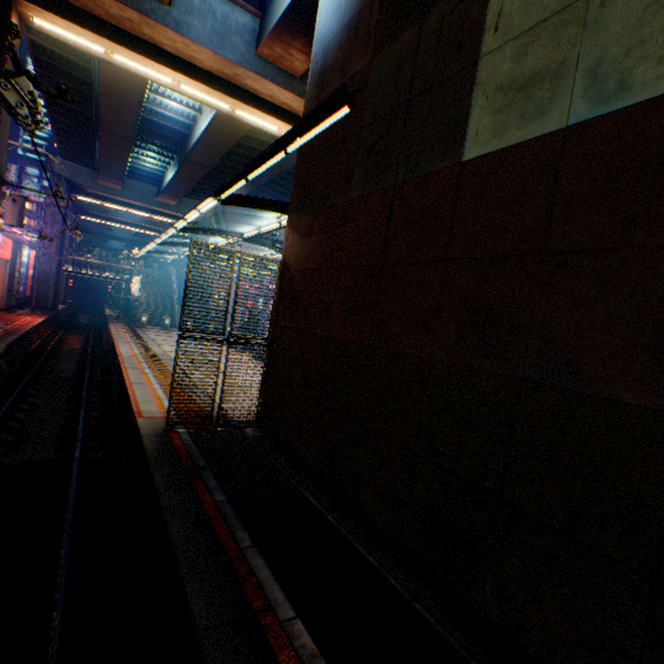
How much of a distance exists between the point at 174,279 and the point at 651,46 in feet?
159

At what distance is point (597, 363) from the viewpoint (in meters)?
3.74

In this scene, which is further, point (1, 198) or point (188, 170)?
point (188, 170)

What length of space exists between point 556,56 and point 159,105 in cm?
2672

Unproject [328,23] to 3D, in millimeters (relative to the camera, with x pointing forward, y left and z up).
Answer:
(9974, 78, 8231)

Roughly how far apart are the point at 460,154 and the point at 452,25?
2.36 metres

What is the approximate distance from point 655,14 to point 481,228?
99.9 inches

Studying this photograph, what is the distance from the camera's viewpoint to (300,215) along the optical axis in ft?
33.0

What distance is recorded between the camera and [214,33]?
48.2 ft

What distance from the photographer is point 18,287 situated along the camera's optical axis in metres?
30.9

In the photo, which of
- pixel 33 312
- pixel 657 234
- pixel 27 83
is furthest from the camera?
pixel 33 312

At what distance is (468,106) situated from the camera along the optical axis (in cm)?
558

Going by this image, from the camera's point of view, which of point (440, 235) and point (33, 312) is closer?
point (440, 235)

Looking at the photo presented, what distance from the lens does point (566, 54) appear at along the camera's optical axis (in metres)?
4.41

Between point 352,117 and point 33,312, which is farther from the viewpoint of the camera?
point 33,312

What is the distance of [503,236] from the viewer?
15.8ft

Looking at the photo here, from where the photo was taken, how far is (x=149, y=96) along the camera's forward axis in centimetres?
2349

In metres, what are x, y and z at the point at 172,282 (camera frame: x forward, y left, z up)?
(46.77, 20.04, 6.22)

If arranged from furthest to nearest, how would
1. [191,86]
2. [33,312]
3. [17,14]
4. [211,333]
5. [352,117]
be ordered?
[33,312] > [191,86] > [17,14] > [211,333] > [352,117]

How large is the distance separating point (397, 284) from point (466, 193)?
5.89 ft

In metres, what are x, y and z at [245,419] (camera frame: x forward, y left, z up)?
(11.17, 2.60, -2.65)

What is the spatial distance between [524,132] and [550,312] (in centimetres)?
241

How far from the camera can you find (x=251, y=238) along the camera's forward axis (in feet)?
62.6
